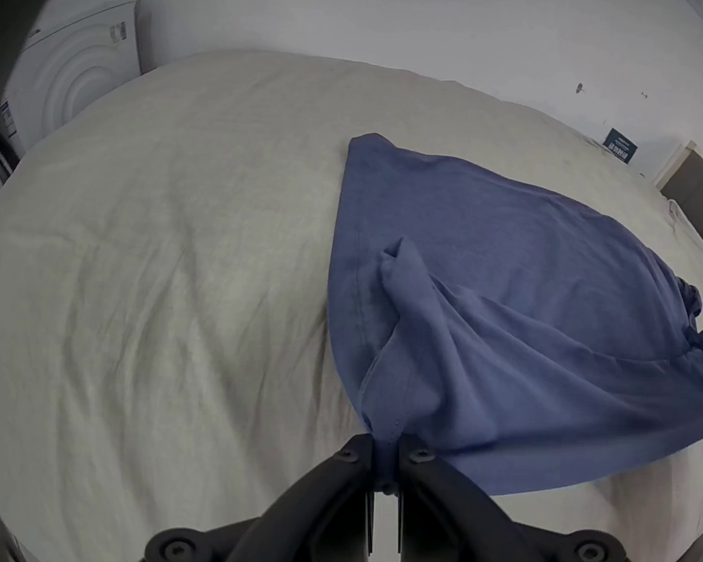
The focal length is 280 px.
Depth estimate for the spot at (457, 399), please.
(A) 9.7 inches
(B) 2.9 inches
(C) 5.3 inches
C
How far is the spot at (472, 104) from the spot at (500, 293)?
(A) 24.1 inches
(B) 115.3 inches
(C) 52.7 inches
A
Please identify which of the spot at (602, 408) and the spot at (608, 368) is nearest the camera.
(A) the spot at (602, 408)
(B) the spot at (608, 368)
A
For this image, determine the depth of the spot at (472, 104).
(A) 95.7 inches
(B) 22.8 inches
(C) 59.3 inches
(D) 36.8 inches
B
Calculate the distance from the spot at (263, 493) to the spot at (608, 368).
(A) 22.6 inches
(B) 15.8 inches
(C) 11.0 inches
C
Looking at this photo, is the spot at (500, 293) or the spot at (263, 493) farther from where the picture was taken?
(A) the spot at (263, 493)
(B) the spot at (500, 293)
B
